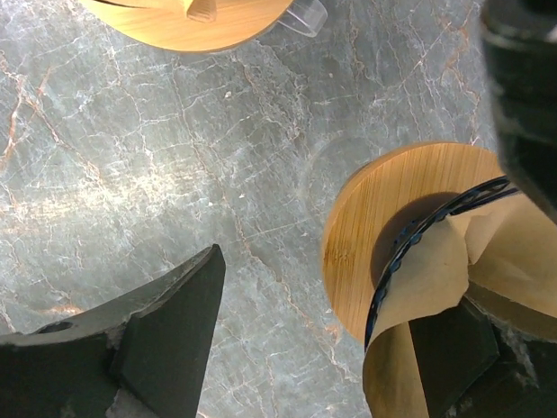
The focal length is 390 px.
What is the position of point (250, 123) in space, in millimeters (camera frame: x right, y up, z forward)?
(-19, 61, 283)

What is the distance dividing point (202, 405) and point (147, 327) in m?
0.298

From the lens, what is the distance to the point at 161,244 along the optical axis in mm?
301

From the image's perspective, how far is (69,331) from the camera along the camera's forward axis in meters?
0.075

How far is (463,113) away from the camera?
0.293 metres

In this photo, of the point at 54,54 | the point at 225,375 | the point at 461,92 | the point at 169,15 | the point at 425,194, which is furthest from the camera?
the point at 225,375

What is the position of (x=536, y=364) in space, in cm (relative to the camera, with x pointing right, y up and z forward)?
(3.8, -2.3, 5.4)

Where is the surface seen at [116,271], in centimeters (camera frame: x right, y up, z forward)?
(-12.1, -4.7, 30.4)

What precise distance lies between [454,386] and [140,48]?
0.266m

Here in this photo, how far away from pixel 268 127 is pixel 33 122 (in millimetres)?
155

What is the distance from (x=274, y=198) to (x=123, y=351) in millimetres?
229

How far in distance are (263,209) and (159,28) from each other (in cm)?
15.3

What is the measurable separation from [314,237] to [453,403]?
0.728 feet

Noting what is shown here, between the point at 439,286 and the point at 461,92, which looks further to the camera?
the point at 461,92

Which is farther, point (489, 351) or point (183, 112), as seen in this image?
point (183, 112)

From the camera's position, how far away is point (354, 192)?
0.152 m

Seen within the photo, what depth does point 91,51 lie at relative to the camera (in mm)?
263

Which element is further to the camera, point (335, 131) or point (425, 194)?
point (335, 131)

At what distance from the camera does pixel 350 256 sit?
15.8 cm

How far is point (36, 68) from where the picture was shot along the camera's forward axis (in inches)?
10.38

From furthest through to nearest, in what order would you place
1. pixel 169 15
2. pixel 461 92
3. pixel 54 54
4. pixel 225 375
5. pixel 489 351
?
pixel 225 375 → pixel 461 92 → pixel 54 54 → pixel 169 15 → pixel 489 351

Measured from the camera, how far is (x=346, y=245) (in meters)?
0.157

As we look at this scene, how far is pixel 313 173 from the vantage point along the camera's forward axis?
0.296m
